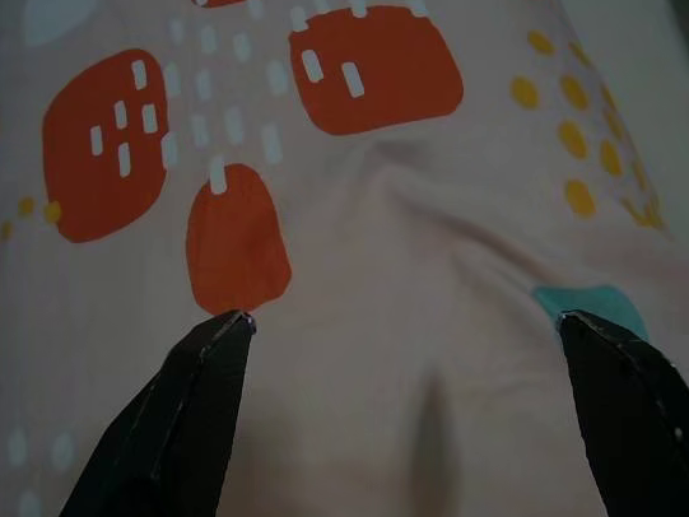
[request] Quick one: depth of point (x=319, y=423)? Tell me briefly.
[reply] Its depth is about 177 millimeters.
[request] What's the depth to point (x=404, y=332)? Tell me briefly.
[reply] Roughly 182 millimeters from the viewpoint.
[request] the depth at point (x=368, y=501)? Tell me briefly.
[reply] 173 millimeters from the camera.
